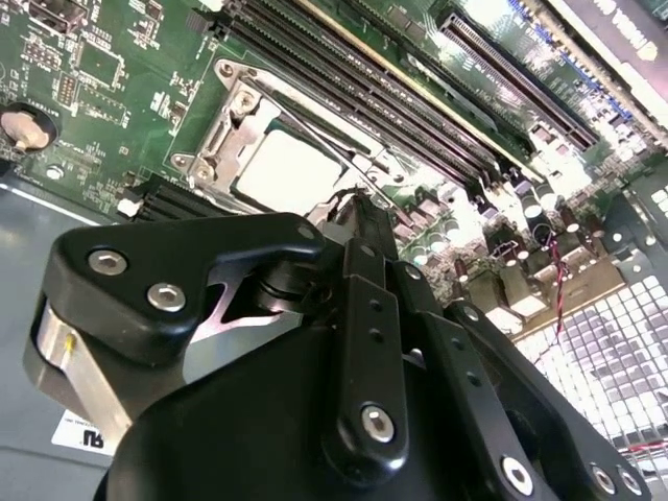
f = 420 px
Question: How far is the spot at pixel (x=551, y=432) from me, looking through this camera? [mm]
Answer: 90

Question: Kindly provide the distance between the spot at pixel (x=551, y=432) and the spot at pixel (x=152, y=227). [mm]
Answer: 98

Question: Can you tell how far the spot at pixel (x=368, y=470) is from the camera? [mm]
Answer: 60

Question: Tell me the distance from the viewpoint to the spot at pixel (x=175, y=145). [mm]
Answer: 202

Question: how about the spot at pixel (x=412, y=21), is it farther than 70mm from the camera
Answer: Yes.

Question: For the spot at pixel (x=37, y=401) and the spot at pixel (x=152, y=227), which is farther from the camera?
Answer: spot at pixel (x=37, y=401)

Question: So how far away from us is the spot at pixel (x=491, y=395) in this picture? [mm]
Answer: 82

